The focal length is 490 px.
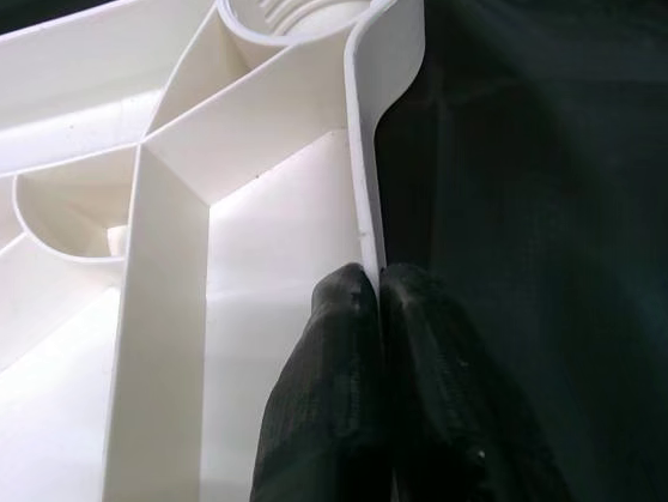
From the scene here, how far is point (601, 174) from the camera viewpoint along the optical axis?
127 mm

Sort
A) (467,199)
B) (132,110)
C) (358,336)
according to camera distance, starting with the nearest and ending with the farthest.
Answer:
(358,336) < (467,199) < (132,110)

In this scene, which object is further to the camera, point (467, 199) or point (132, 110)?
point (132, 110)

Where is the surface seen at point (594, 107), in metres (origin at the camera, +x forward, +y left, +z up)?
(0.137, -0.075, 0.041)

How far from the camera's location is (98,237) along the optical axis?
0.146m

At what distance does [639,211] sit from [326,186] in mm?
83

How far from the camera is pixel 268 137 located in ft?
0.472

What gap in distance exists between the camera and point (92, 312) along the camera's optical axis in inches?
5.63

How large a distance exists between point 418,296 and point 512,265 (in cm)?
5.9

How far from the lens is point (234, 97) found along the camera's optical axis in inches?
5.46

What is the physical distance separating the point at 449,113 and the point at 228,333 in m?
0.096

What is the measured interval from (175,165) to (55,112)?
87 millimetres

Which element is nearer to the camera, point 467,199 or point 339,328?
point 339,328

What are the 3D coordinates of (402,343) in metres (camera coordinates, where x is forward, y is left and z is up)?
(0.069, -0.010, -0.013)

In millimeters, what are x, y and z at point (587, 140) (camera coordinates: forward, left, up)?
(133, -70, 31)

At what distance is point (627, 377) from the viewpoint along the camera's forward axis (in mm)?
105

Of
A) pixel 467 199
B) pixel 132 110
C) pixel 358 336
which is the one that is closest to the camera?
pixel 358 336

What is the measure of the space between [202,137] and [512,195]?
91 mm

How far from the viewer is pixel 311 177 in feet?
0.478

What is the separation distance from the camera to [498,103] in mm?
146

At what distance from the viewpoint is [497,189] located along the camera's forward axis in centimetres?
13.4

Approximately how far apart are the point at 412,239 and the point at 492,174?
30 mm
